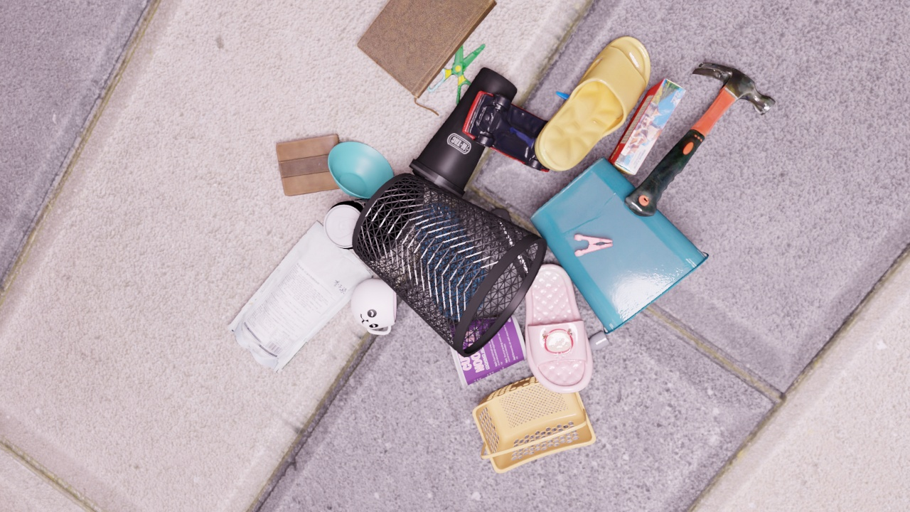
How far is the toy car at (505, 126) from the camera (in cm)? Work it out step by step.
Edge pixels: (462, 131), (548, 170)
Actual size across the view ≈ 15.6 cm
Size in the image = √((548 - 462)² + (170 - 131)²) = 94 px
Focal length ≈ 650 px
Distance from the camera = focal length · actual size / size in the image = 650 · 15.6 / 94 = 107.9 cm
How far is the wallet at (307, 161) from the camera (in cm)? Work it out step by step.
Edge pixels: (276, 144), (337, 143)
Actual size across the view ≈ 11.1 cm
Size in the image = √((337 - 276)² + (144 - 143)²) = 61 px
Distance from the camera = focal length · actual size / size in the image = 650 · 11.1 / 61 = 118.3 cm
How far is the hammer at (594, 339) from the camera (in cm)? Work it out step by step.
Edge pixels: (501, 207), (603, 348)
Actual size across the view ≈ 30.8 cm
Size in the image = √((603 - 501)² + (348 - 207)²) = 174 px
Distance from the camera = focal length · actual size / size in the image = 650 · 30.8 / 174 = 115.1 cm
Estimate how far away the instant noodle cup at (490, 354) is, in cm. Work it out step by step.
Edge pixels: (455, 367), (523, 336)
Actual size across the view ≈ 13.1 cm
Size in the image = √((523 - 455)² + (367 - 336)²) = 75 px
Distance from the camera = focal length · actual size / size in the image = 650 · 13.1 / 75 = 113.5 cm
